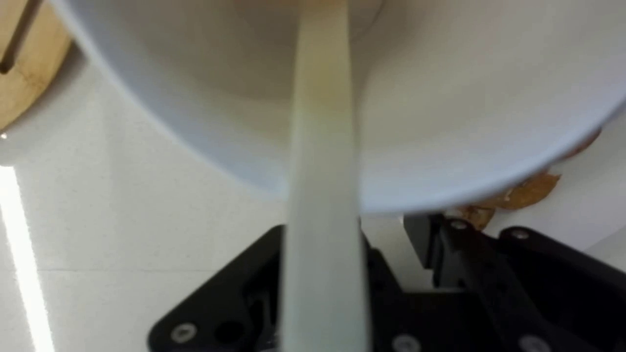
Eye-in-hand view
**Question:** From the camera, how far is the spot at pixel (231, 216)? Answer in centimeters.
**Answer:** Approximately 18.0 centimeters.

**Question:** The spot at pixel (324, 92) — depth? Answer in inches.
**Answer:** Approximately 2.6 inches.

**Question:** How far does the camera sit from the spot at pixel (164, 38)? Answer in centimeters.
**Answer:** Approximately 5.4 centimeters.

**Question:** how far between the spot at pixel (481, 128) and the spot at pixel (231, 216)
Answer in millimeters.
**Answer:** Approximately 138 millimeters.

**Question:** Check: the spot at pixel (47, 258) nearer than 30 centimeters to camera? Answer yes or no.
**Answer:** Yes.

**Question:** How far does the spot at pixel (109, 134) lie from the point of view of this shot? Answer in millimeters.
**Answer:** Approximately 154 millimeters.

